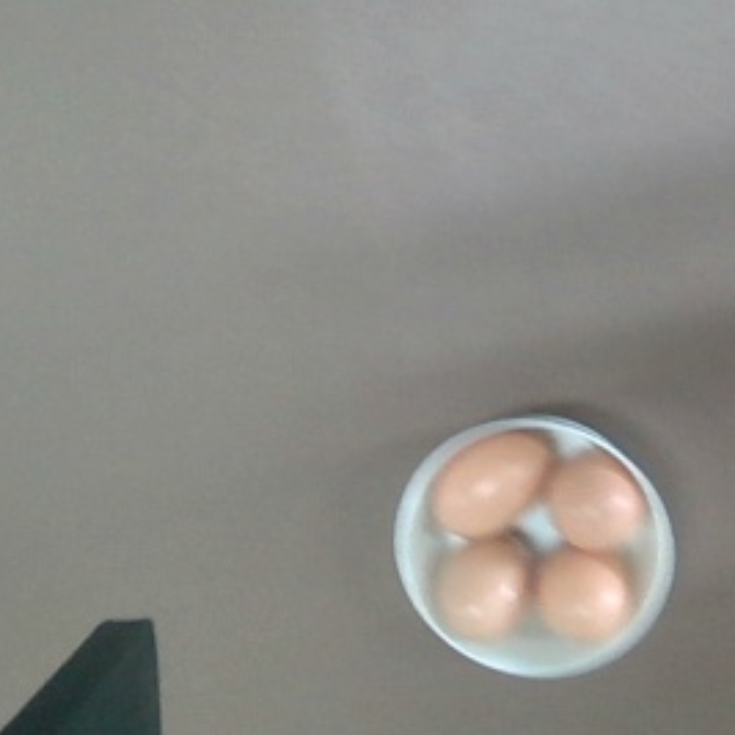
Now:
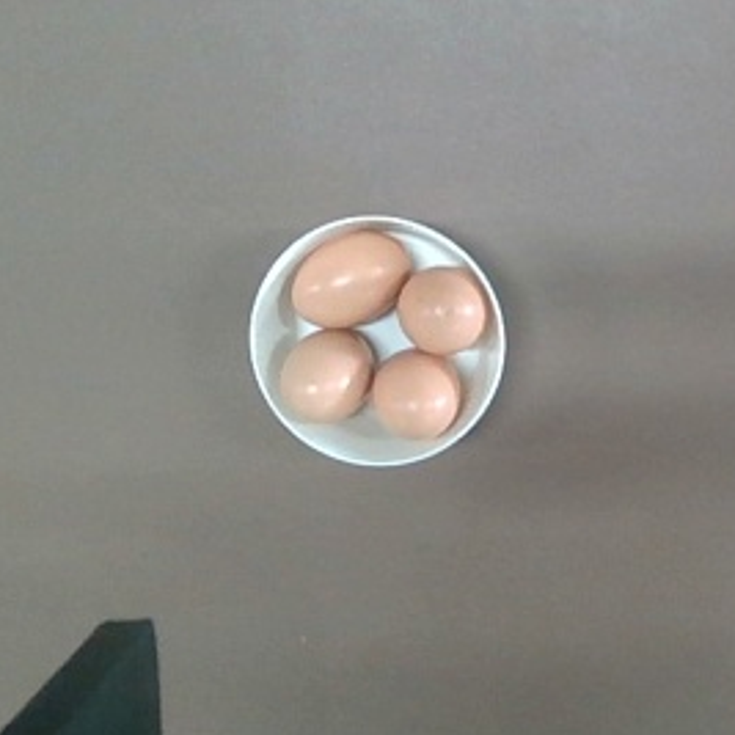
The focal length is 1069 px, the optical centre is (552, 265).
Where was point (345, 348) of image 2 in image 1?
[500, 558]
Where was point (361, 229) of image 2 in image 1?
[494, 433]
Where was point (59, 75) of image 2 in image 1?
[160, 321]
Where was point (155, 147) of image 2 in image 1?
[268, 375]
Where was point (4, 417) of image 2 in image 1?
[173, 665]
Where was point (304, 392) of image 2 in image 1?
[466, 613]
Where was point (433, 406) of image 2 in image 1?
[603, 604]
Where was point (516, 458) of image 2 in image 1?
[698, 627]
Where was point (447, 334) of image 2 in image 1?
[604, 533]
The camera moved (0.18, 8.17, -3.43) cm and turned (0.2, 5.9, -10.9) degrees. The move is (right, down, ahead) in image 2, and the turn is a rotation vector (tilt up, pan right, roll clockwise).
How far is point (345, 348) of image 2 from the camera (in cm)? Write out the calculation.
In image 1: (500, 558)
Lens distortion: small
With the camera's turn undone = (500, 558) rotated by (-0.2, -5.9, 10.9) degrees = (333, 540)
Disparity in y = 540 - 348 = 192 px
Pixels from centre = 540 - 265 = 275 px
Depth = (focal length * move down - pixels from centre * move ahead) / disparity = (1069 * 8.17 - 275 * (-3.43)) / 192 = (8733.73 - (-943.25)) / 192 = 9676.98 / 192 = 50.4 cm
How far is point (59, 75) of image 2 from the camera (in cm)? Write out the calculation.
In image 1: (160, 321)
Lens distortion: small
With the camera's turn undone = (160, 321) rotated by (-0.2, -5.9, 10.9) degrees = (26, 238)
Disparity in y = 238 - 75 = 163 px
Pixels from centre = 238 - 265 = -27 px
Depth = (focal length * move down - pixels from centre * move ahead) / disparity = (1069 * 8.17 - (-27) * (-3.43)) / 163 = (8733.73 - 92.61) / 163 = 8641.12 / 163 = 53.0 cm
